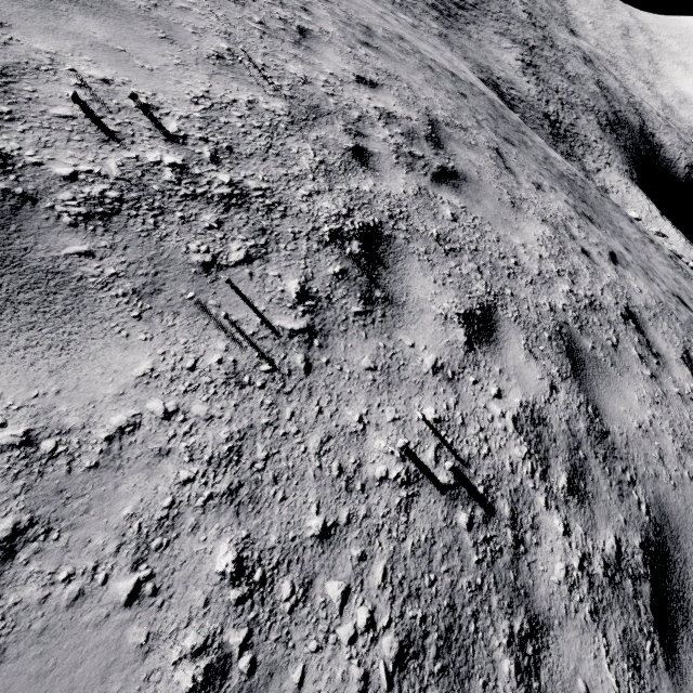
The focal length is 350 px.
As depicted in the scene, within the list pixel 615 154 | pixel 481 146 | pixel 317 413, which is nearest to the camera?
pixel 317 413

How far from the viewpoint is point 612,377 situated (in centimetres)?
332

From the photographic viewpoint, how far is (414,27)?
1845 cm

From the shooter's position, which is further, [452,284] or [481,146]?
[481,146]

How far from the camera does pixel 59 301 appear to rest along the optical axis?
4.39ft

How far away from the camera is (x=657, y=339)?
4.59 m

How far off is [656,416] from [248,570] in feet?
13.0

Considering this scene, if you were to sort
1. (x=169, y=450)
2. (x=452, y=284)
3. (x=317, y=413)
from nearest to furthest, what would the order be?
(x=169, y=450) → (x=317, y=413) → (x=452, y=284)

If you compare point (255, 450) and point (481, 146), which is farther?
point (481, 146)

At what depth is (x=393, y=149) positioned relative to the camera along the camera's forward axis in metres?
3.82

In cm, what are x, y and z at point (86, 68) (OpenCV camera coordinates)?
(-158, -168, 210)

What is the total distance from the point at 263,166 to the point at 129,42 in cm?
134

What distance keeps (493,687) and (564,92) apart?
8822 cm

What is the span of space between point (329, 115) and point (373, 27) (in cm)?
684

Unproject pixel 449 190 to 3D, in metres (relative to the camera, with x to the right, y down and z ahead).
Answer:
(1.18, -1.79, 3.96)

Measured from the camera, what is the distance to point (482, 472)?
75.4 inches

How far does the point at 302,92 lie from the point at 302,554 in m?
4.01

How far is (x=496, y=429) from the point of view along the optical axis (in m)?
2.15

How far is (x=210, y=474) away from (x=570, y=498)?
2.12 metres

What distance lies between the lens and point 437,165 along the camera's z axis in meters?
4.25

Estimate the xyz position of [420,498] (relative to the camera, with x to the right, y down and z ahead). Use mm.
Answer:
(352, 723, 1646)

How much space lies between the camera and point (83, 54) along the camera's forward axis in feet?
7.09

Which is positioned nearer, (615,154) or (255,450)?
(255,450)
